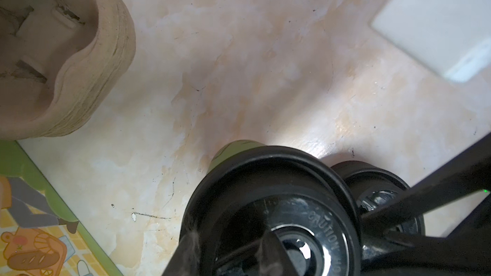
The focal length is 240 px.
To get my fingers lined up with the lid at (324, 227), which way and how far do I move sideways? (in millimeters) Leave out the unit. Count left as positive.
-41

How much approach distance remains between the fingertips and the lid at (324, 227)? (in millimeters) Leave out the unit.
6

